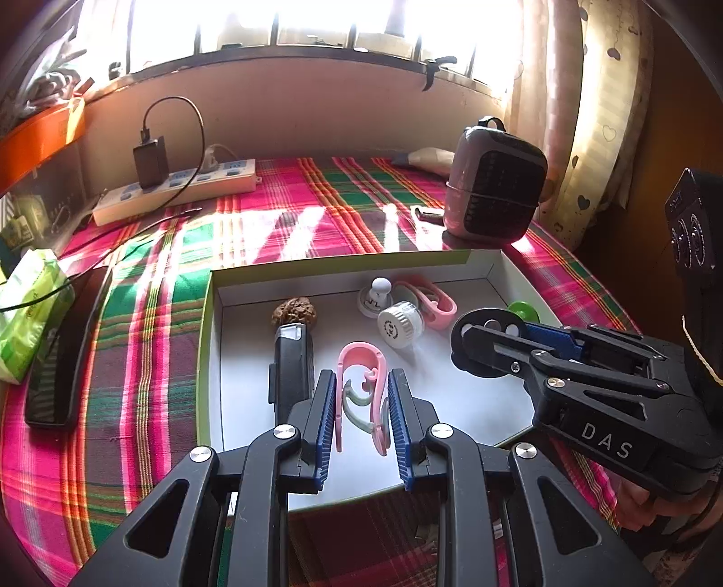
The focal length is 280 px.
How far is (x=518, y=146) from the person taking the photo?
221 millimetres

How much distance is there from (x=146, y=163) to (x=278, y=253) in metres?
0.255

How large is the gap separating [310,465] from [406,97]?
1.984ft

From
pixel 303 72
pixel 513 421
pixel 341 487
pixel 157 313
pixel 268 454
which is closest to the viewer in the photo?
pixel 268 454

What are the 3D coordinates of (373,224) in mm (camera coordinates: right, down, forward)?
(14, -91, 298)

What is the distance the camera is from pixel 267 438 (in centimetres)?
7.3

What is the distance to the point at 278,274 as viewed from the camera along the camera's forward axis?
18.4 cm

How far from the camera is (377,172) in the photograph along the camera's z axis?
1.415 feet

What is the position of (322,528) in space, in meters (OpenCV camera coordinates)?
(-0.019, 0.109, 0.105)

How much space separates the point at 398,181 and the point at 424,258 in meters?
0.260

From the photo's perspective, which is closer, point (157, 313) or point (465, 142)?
point (157, 313)

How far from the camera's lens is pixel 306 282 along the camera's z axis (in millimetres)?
196

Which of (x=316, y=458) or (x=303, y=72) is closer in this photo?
(x=316, y=458)

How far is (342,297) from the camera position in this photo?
0.211 m

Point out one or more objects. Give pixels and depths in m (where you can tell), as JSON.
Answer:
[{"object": "pink clip", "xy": [362, 361], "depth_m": 0.122}, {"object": "white jar", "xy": [400, 325], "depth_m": 0.169}, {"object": "walnut", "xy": [294, 312], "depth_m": 0.165}, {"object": "green tissue pack", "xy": [27, 312]}, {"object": "black disc", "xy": [478, 317], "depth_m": 0.152}, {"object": "dark phone", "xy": [63, 352]}]

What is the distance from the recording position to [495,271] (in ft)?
0.788

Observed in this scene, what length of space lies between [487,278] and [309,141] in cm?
41.0

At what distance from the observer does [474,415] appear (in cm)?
15.8
